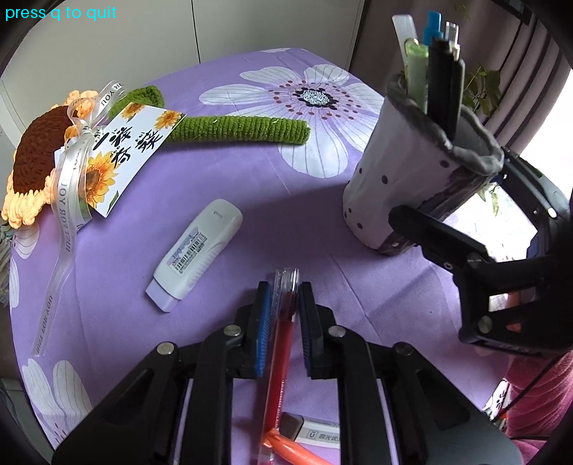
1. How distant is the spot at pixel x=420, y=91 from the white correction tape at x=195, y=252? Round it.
I'd say 14 cm.
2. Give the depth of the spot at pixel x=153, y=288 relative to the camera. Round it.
Its depth is about 11 cm.
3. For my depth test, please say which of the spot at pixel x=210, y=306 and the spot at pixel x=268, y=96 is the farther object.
The spot at pixel x=268, y=96 is further away.
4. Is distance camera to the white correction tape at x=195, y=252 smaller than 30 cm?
Yes
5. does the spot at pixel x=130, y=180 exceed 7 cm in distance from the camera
Yes
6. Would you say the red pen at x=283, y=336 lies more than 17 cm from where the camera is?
No
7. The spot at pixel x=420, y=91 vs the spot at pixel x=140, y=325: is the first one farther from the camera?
No
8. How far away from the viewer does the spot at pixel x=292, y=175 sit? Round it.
About 17 cm.
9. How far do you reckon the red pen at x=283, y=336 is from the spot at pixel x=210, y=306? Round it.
roughly 5 cm
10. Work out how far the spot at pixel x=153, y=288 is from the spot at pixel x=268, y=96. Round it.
Best guess: 23 cm.
